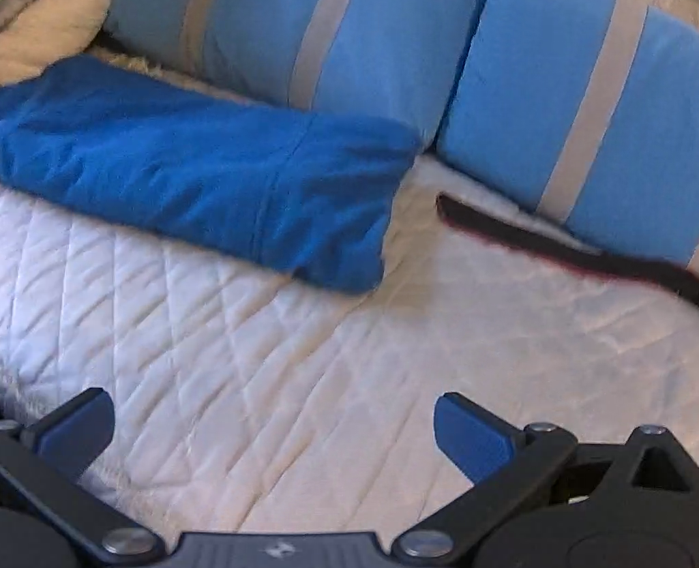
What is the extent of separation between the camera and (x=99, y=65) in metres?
0.593

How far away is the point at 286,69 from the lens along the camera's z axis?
70.0 centimetres

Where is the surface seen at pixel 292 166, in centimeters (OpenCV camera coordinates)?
(-5.1, -10.9, 46.1)

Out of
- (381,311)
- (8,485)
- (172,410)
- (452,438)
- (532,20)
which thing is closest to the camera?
(8,485)

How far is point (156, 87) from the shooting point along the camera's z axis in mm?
597

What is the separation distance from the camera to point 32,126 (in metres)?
0.454

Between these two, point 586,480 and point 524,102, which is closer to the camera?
point 586,480

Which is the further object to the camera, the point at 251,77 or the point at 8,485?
the point at 251,77

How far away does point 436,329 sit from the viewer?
0.453 metres

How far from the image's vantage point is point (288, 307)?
0.431 metres

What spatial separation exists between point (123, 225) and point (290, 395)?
0.244 metres

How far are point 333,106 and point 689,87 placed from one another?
1.630 feet

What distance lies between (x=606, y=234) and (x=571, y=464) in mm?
598

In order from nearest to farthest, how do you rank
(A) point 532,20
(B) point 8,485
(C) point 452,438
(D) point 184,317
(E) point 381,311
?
(B) point 8,485 → (C) point 452,438 → (D) point 184,317 → (E) point 381,311 → (A) point 532,20

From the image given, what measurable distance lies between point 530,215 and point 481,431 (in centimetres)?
59.0

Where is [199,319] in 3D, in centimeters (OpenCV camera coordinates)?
(-12.1, 2.9, 39.8)

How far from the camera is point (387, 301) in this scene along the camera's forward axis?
466 millimetres

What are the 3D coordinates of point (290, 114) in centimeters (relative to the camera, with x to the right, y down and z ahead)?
(-6.8, -20.3, 58.4)

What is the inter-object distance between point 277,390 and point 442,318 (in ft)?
0.581

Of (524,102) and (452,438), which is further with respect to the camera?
(524,102)

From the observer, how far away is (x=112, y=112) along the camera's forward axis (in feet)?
1.705

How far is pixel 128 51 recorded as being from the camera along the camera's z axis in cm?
75.0

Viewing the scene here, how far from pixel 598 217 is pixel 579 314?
0.523 feet
